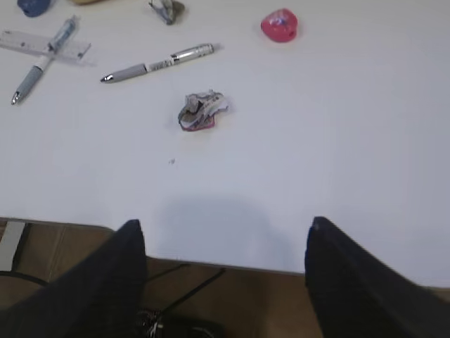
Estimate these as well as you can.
how far to the crumpled paper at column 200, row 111 from the fingertips
Roughly is fine.
About 245 mm.
